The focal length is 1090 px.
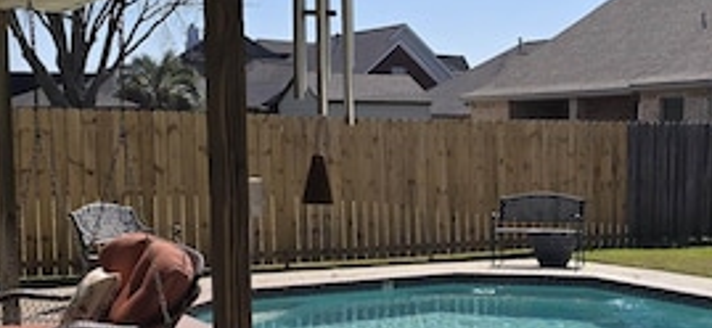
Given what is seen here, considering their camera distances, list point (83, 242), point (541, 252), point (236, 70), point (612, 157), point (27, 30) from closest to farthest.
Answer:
point (236, 70) → point (83, 242) → point (541, 252) → point (612, 157) → point (27, 30)

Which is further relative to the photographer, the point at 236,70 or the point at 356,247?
the point at 356,247

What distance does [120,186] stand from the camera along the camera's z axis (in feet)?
40.4

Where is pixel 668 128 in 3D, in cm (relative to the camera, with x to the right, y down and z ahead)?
(461, -54, 1580)

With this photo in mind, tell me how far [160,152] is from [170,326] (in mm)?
8096

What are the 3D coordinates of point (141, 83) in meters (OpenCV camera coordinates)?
(-6.85, -2.56, 36.97)

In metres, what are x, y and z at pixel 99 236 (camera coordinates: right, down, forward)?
(-2.30, 0.68, 10.26)

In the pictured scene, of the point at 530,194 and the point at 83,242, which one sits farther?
the point at 530,194

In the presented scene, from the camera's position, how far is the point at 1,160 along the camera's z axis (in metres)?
7.51

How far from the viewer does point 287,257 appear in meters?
13.4

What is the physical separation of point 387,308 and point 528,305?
4.98 feet

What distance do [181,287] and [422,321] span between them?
619 cm

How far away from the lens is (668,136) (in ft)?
51.7

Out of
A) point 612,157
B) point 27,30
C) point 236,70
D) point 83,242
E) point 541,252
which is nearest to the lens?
point 236,70

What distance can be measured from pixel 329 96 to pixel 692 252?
1127 centimetres

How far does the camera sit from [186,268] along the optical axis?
4809 millimetres

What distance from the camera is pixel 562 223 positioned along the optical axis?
1435 centimetres

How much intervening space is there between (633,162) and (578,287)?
4.15 meters

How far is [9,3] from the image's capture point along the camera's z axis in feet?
23.8

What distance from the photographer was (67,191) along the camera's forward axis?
12.1 m

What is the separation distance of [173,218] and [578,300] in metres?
4.63

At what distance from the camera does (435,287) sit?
1219cm

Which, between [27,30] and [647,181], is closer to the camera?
[647,181]
